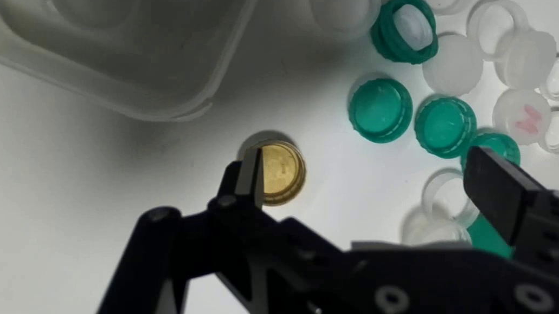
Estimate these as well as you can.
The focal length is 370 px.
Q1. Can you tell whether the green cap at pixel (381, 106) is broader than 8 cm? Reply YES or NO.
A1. NO.

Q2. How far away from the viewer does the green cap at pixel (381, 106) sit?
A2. Roughly 23.6 cm.

